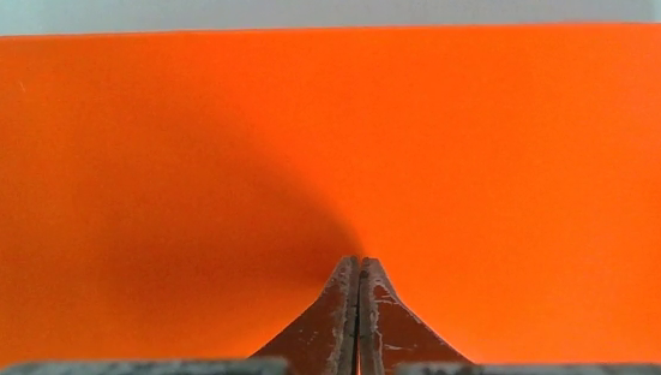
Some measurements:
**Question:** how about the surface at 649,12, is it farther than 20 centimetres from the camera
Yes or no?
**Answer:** yes

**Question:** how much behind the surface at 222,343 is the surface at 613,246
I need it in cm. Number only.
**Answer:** 2.7

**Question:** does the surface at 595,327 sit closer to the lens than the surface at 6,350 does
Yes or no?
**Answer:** no

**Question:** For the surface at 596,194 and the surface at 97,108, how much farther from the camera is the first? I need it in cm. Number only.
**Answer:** 3.5

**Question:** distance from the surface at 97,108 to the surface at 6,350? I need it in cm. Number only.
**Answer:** 7.2

